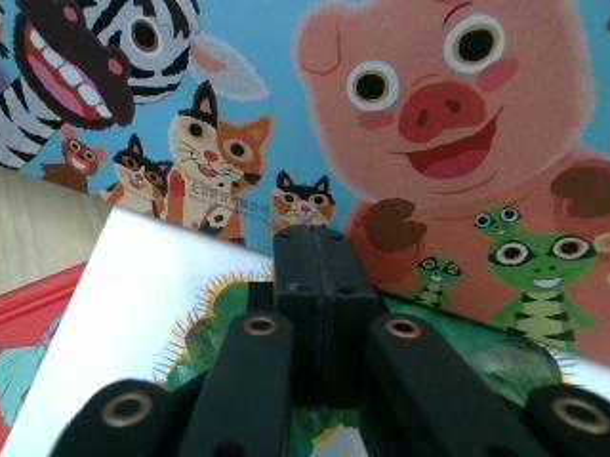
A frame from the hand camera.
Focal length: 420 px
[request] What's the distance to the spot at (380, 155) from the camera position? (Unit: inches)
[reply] Depth: 3.1 in.
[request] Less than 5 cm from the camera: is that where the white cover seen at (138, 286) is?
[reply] No
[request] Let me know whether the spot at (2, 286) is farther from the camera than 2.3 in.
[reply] Yes
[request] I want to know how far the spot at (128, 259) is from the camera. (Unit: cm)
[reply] The spot at (128, 259) sits about 11.4 cm away.
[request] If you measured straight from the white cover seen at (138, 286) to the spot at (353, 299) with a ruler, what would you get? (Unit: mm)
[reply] It comes to 68 mm.
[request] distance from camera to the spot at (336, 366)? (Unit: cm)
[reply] Close to 7.2 cm.
